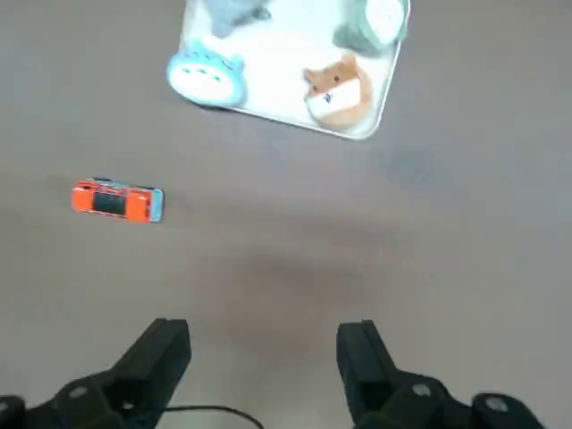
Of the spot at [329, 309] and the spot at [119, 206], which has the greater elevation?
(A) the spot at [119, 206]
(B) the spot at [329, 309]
A
